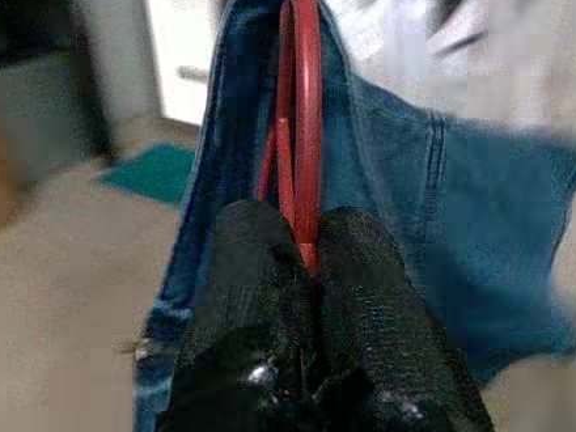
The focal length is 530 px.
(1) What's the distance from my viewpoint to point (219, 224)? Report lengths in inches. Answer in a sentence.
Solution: Point (219, 224) lies at roughly 3.5 in from the camera.
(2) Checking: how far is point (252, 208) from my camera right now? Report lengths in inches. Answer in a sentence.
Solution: Looking through the camera, point (252, 208) is about 3.5 in away.
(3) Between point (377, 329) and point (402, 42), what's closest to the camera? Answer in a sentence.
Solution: Between point (402, 42) and point (377, 329), the nearer to the camera turns out to be point (377, 329).
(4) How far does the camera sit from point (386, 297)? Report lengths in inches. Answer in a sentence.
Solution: The camera's distance to point (386, 297) comes out to 2.7 in.
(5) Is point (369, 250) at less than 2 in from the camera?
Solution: No
